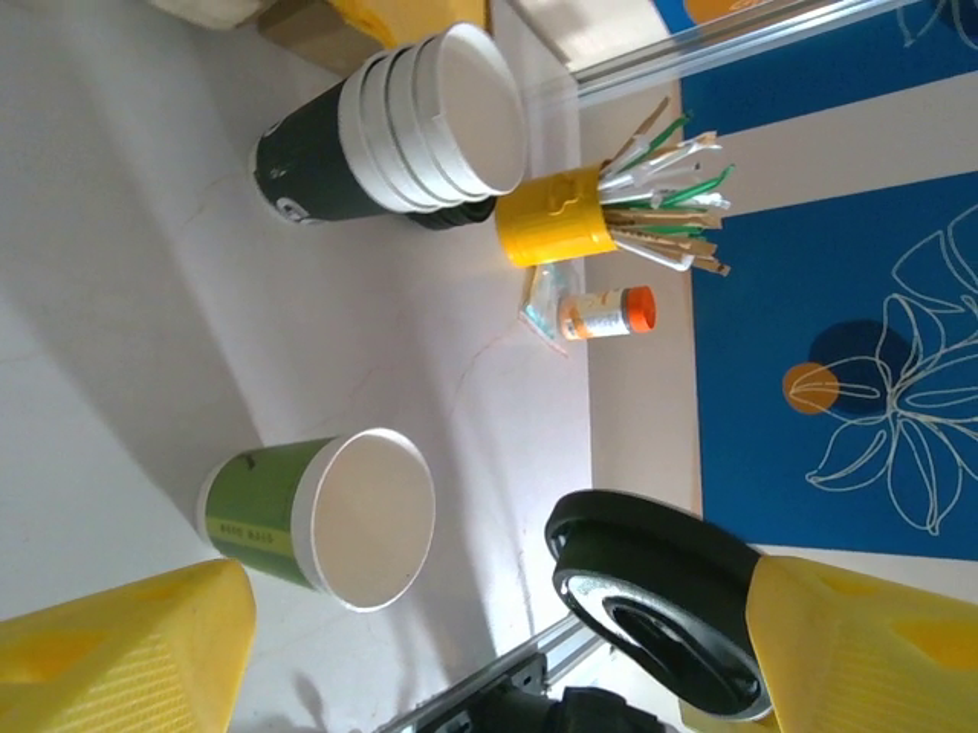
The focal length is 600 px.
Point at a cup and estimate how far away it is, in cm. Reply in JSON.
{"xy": [269, 519], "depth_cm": 28.2}
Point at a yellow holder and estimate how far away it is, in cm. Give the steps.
Pixel: (552, 220)
Edges: (544, 177), (560, 259)
Span in the image = √((560 - 544)² + (259 - 177)²) = 84 px
Real span ≈ 8.4 cm
Depth = focal length · real span / span in the image = 600 · 8.4 / 84 = 60.0 cm
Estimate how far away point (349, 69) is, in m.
0.439
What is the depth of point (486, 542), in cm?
57.1
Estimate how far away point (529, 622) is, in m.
0.628
